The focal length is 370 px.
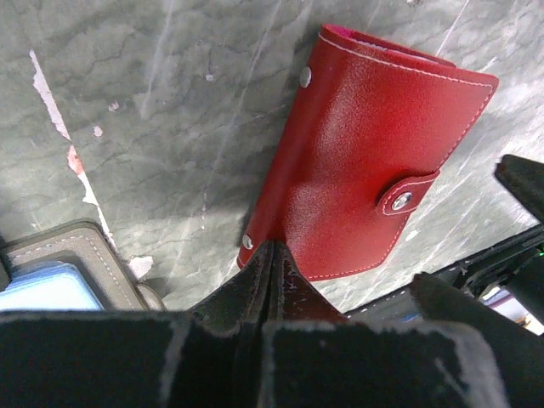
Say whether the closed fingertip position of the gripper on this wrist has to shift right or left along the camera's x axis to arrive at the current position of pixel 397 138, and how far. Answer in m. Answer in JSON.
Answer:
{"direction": "right", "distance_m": 0.042}

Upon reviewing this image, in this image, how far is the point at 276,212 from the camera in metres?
0.139

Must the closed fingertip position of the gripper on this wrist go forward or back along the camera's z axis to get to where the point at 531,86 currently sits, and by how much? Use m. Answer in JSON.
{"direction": "forward", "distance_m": 0.040}

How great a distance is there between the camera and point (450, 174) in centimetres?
21.3

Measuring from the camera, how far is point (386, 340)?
0.106 feet

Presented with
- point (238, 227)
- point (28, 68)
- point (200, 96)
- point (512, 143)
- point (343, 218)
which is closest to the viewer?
point (28, 68)

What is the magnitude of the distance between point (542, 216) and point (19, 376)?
4.79 inches

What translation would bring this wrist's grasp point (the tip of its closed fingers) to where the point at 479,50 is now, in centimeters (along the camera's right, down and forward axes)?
(8.9, -8.5, 0.5)

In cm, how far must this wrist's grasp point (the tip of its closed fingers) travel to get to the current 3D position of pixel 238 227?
2.3

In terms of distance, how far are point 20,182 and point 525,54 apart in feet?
0.706

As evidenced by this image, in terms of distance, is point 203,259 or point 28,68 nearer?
point 28,68

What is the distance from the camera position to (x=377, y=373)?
0.031 m

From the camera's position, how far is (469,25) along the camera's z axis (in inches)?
5.62

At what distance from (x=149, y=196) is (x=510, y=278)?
0.392 metres

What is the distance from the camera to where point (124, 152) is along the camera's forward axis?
0.117 m

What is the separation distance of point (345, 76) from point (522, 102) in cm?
14.9

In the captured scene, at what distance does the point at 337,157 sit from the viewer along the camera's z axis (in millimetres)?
124

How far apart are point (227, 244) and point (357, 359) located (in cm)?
14.0

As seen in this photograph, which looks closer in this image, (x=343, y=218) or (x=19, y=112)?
(x=19, y=112)

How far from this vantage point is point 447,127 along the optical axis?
13.1 centimetres

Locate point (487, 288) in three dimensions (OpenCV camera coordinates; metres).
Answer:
(0.222, 0.087, 0.365)

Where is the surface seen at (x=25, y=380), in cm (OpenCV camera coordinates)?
(-2.1, 1.5, 3.2)

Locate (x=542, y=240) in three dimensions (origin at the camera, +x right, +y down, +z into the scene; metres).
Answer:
(0.287, 0.038, 0.371)

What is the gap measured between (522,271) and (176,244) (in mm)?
371

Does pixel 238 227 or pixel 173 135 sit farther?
pixel 238 227

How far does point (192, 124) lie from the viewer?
12.1cm

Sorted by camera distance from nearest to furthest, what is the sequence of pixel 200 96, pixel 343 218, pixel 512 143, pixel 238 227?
pixel 200 96 < pixel 343 218 < pixel 238 227 < pixel 512 143
